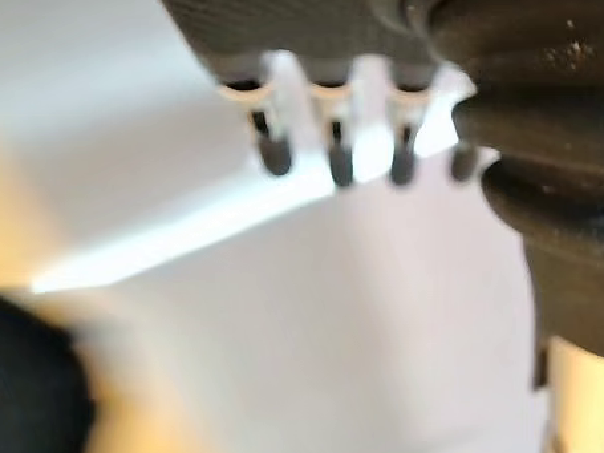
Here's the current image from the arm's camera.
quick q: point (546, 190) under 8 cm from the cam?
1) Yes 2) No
1)
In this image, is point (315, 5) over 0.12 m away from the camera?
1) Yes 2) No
2)
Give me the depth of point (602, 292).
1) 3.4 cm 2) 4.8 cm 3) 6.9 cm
3)
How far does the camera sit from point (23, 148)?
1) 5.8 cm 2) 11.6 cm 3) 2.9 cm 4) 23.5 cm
4)
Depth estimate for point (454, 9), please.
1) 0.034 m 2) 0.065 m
2)
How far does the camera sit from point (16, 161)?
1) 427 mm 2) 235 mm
2)
